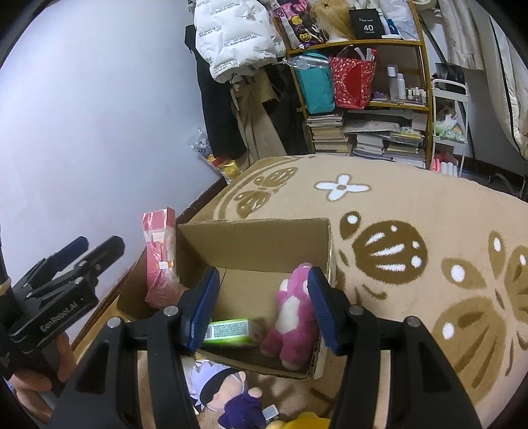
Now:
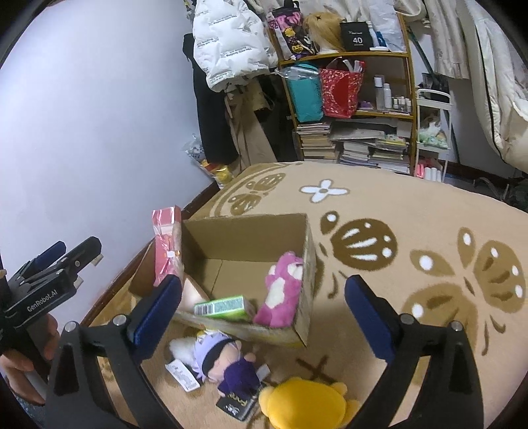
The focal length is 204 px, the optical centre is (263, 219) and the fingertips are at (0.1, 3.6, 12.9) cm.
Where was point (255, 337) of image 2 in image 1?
[262, 370]
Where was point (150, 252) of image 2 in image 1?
[141, 263]
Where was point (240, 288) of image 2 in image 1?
[246, 304]
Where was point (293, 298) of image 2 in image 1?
[310, 323]
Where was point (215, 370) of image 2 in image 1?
[214, 403]
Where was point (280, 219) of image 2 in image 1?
[295, 225]
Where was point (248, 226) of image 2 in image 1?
[255, 232]
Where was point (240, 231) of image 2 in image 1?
[246, 238]
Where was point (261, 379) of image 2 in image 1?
[267, 418]
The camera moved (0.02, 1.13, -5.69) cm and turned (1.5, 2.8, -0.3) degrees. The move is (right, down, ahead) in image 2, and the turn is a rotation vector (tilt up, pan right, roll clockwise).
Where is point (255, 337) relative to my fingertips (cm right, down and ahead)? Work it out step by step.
Match in image 1: (262, 370)
Lens distortion: too large to triangulate
Depth ≈ 21.4 cm
Right of the camera ≈ -1.0 cm
Down from the camera ≈ 14.2 cm
From the fingertips = (right, down, depth) - fingertips = (-1.0, 14.2, 21.4) - (0.1, 3.6, 12.9) = (-1.1, 10.6, 8.5) cm
Between the fingers? no
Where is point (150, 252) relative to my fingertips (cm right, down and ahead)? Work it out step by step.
Match in image 1: (141, 263)
Lens distortion: too large to triangulate
Depth ≈ 28.8 cm
Right of the camera ≈ -18.1 cm
Down from the camera ≈ 5.4 cm
From the fingertips = (right, down, depth) - fingertips = (-18.1, 5.4, 28.8) - (0.1, 3.6, 12.9) = (-18.2, 1.8, 15.9) cm
Between the fingers? no
